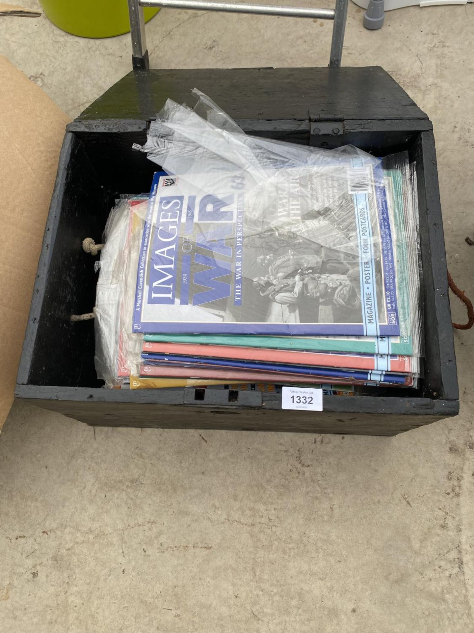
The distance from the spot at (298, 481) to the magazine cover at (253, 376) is 0.232 m.
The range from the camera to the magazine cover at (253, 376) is 0.683 m.
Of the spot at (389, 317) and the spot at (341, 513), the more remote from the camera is the spot at (341, 513).
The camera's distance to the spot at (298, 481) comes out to 0.842 m.
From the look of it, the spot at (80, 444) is 0.873 m from the camera.
